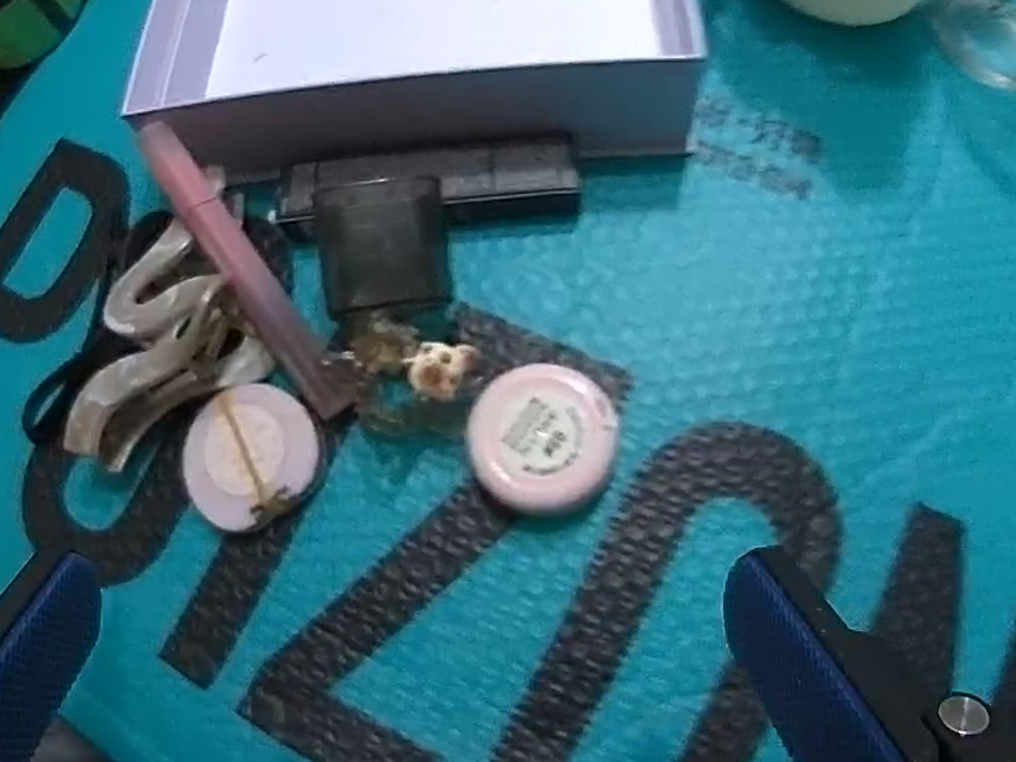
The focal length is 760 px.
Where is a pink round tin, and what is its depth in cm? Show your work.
Location: (541, 441)
Endpoints: (463, 439), (619, 439)
Span in the image = 619 - 463 = 156 px
Actual span ~ 5.0 cm
Distance from the camera = focal length * actual span / span in the image = 760 * 5.0 / 156 = 24.4 cm
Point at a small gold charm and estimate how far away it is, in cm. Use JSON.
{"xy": [417, 373], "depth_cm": 24.1}
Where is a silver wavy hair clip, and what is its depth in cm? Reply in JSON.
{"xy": [158, 348], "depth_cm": 26.6}
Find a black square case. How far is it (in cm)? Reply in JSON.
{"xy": [380, 243], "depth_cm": 25.0}
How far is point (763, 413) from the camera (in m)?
0.243
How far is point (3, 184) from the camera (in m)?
0.363
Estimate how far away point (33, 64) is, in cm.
39.5
